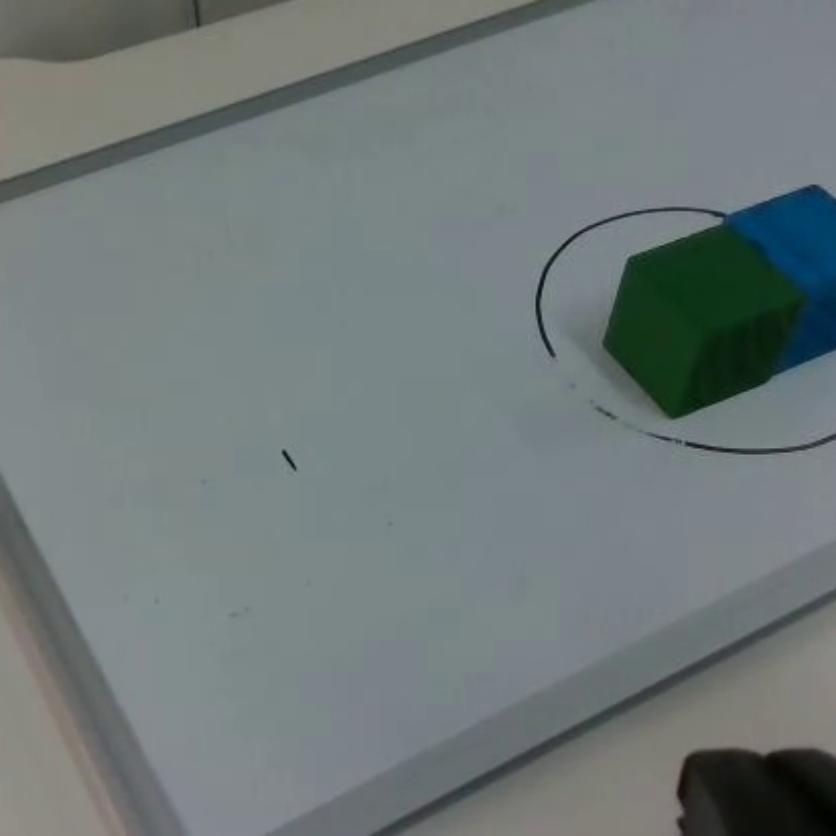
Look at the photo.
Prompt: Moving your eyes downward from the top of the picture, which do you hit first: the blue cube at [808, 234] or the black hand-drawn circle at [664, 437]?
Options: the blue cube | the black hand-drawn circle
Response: the blue cube

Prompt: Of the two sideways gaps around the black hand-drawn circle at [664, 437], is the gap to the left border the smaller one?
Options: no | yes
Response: no

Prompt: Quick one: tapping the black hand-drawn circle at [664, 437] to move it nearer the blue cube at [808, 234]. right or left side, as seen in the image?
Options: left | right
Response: left

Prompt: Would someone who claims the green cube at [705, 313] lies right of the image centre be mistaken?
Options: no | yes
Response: no

